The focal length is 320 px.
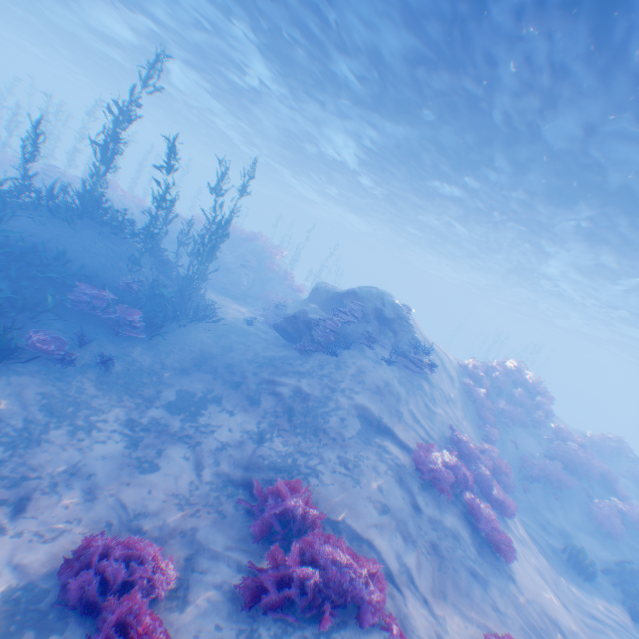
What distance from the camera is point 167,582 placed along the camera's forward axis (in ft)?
16.2

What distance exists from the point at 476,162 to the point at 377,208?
1910cm

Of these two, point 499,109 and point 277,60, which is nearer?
point 499,109

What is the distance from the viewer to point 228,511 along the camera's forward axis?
6.61m

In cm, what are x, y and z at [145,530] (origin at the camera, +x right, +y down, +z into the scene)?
(-323, 391, 592)

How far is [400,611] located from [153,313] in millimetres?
11122

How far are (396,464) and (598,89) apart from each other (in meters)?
12.4

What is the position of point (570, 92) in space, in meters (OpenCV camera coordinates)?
(7.79, -7.04, 9.91)

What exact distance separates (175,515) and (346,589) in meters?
3.53

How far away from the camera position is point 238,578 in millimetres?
5340

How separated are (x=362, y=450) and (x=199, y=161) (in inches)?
3078

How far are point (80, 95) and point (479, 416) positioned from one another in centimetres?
8514

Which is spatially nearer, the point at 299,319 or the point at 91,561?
the point at 91,561

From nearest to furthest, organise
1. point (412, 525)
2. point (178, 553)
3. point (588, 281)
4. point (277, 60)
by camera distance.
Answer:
point (178, 553), point (412, 525), point (277, 60), point (588, 281)

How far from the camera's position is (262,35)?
14.8m

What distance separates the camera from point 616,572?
1167 centimetres

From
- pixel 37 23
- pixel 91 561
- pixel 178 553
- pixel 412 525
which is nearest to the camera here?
pixel 91 561

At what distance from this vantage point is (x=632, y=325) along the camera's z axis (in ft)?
103

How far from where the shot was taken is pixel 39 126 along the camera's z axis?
1040 cm

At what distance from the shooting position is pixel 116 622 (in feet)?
13.0

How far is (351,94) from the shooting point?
15875 mm

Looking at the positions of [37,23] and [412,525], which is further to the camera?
[37,23]

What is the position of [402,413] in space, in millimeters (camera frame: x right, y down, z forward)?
(2862, 3239, 10969)
